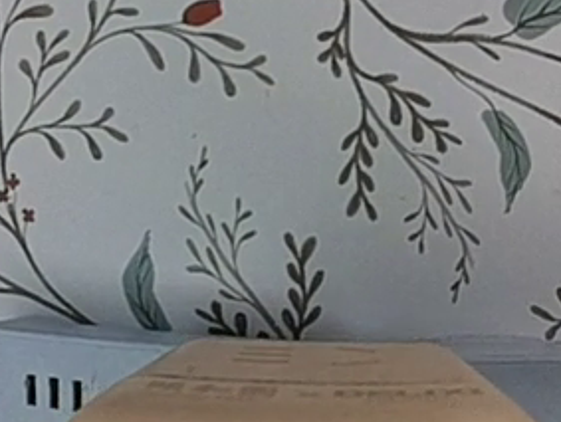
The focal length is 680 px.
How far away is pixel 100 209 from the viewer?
0.184 metres

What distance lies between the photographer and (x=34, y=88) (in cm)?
18.7

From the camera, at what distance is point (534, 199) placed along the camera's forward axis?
171mm

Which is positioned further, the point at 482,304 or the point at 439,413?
the point at 482,304

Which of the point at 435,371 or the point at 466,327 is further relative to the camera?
the point at 466,327

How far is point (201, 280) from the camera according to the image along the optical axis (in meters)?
0.180

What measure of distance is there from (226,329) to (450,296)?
0.060 meters

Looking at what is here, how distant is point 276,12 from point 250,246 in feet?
0.210

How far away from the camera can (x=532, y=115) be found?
0.564 ft

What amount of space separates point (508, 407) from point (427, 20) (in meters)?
0.130

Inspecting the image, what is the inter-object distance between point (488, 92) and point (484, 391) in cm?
11.7

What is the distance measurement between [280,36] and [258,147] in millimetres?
31

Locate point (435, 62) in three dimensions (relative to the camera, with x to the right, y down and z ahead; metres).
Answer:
(0.041, -0.040, 0.175)

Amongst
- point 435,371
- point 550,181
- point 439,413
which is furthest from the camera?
point 550,181

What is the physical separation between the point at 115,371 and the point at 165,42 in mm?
90

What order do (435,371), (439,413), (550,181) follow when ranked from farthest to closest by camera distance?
1. (550,181)
2. (435,371)
3. (439,413)

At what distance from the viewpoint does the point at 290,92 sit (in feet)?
0.587

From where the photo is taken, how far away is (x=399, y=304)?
17.4 centimetres

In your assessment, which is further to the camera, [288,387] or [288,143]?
[288,143]

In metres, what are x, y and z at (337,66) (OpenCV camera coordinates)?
(0.015, -0.039, 0.178)

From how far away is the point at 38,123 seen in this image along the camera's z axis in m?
0.186

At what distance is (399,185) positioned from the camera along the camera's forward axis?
17.5 cm

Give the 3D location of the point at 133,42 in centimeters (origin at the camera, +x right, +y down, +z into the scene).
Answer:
(-4.2, -4.7, 18.4)
